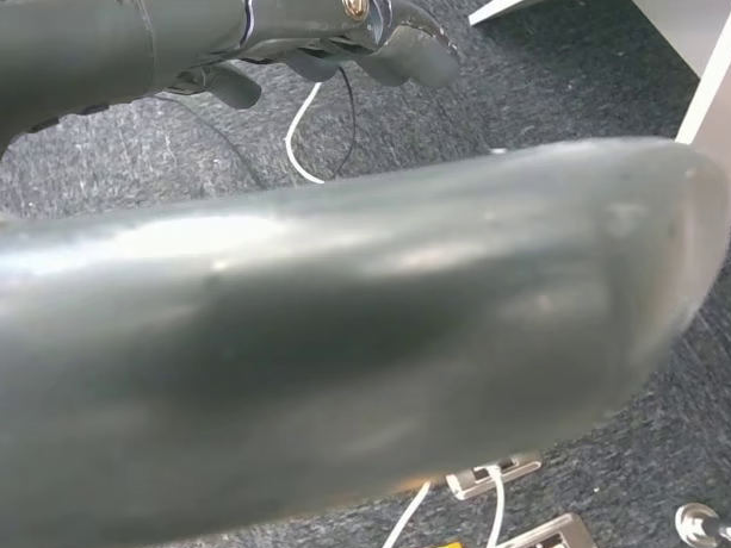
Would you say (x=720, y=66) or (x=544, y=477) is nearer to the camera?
(x=720, y=66)

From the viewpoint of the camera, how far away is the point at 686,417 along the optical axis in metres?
0.592

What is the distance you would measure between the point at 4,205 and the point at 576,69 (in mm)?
960

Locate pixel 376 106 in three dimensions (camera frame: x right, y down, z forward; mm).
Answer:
(16, -268, 825)

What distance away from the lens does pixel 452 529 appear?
1.864 feet

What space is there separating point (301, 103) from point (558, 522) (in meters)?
0.688

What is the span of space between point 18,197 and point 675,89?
41.68 inches

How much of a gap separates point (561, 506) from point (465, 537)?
0.108 m

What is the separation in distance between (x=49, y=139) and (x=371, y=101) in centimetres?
57.2

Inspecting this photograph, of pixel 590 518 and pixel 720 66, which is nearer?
pixel 720 66

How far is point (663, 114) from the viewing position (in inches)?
30.26

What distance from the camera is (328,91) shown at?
33.03 inches

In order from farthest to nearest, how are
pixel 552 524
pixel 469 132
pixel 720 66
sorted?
pixel 469 132 > pixel 552 524 > pixel 720 66

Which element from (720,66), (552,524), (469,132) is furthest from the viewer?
(469,132)

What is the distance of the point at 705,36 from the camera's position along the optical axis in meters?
0.815

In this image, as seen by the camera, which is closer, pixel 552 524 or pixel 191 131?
pixel 552 524

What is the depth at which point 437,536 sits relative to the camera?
0.567m

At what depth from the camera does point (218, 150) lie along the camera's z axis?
2.697 feet

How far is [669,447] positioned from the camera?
0.581 metres

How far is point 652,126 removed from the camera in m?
0.761

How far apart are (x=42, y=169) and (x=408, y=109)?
630 millimetres

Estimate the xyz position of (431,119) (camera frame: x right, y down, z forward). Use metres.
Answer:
(0.101, -0.241, 0.807)

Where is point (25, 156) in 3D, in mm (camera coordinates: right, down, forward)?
(-599, -207, 864)
